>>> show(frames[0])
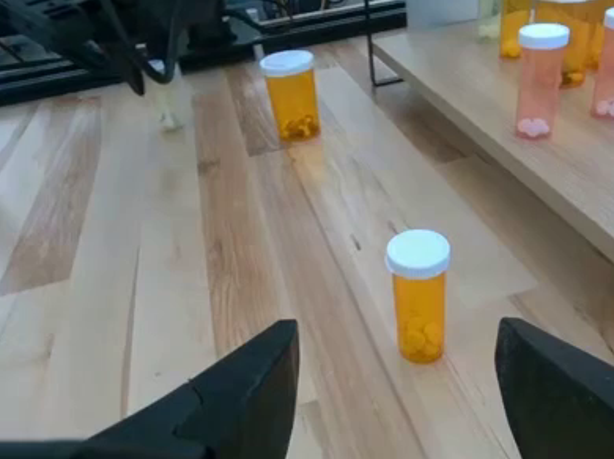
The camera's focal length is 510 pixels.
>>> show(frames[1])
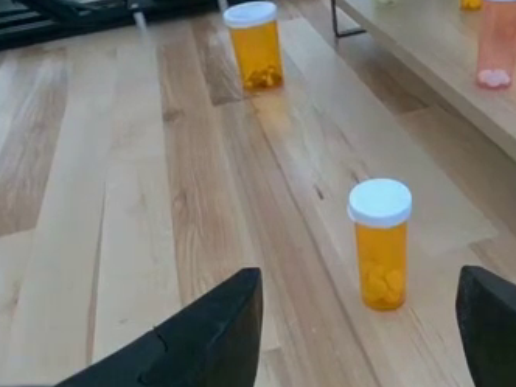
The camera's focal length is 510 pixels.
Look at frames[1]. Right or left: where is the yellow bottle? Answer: right
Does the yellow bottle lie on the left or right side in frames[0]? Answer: right
